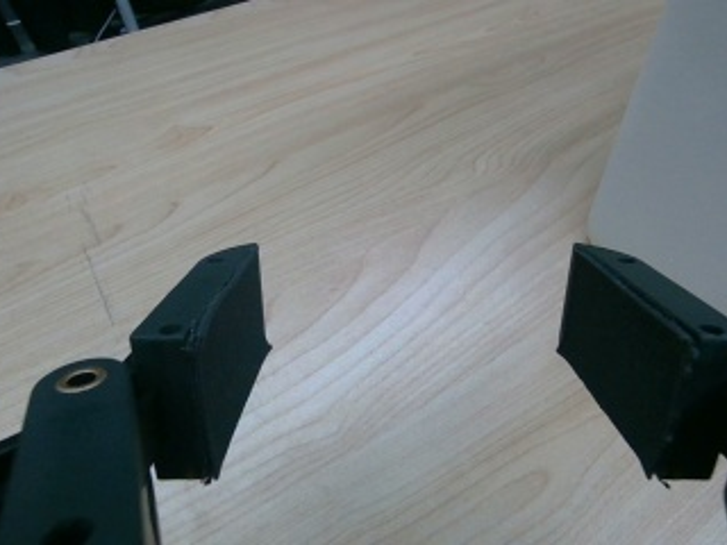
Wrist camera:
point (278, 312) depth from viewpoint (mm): 232
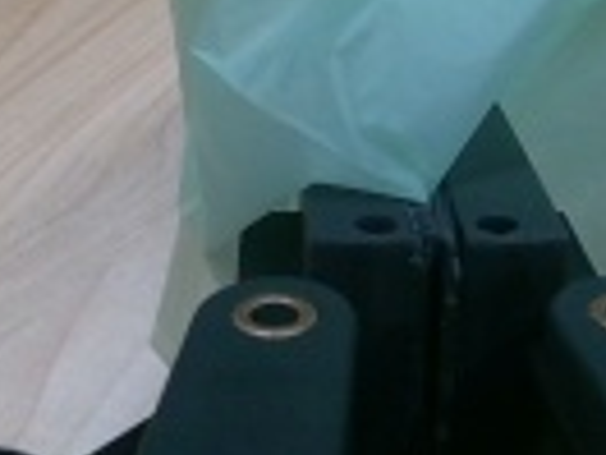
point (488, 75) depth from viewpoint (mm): 98
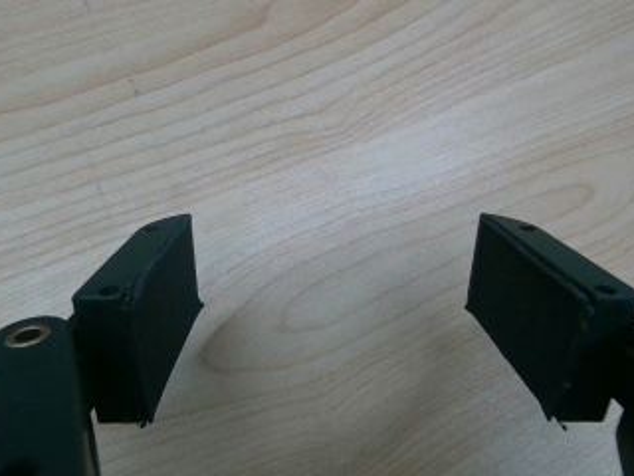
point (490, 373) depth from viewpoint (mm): 106
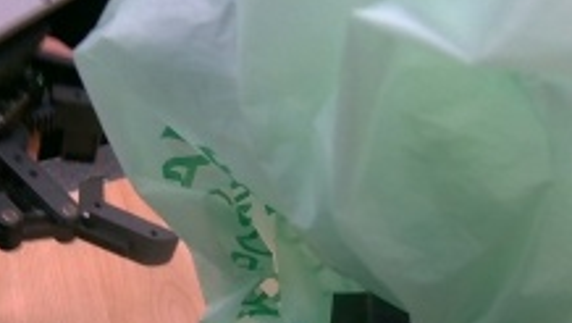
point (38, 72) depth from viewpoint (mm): 294
